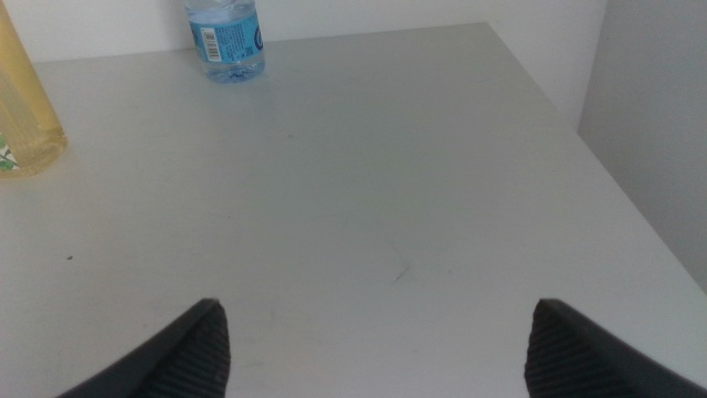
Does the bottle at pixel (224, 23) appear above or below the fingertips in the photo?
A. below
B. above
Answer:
B
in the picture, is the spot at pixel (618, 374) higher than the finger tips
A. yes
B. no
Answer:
B
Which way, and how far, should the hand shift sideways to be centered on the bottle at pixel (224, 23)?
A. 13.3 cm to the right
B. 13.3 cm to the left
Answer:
B
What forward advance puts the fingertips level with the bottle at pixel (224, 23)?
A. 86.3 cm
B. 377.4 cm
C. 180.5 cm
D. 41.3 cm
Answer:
D
